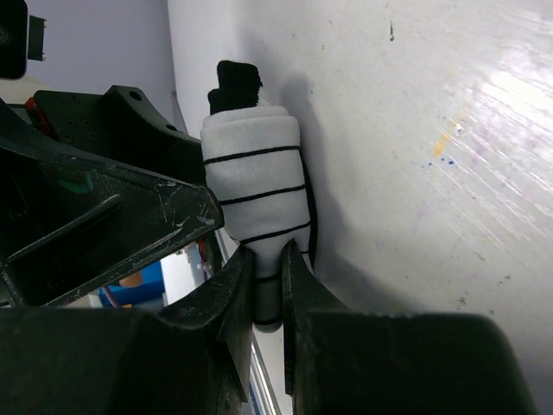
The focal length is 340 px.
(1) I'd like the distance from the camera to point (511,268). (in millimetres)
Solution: Approximately 64 millimetres.
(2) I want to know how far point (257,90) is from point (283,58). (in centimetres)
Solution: Close to 2.5 centimetres.
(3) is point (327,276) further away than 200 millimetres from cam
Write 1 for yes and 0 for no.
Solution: 0
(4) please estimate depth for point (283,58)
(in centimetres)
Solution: The depth is 14.2 centimetres.
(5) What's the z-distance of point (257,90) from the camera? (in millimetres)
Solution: I'd estimate 128 millimetres.
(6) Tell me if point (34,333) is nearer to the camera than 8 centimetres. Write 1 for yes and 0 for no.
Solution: 1
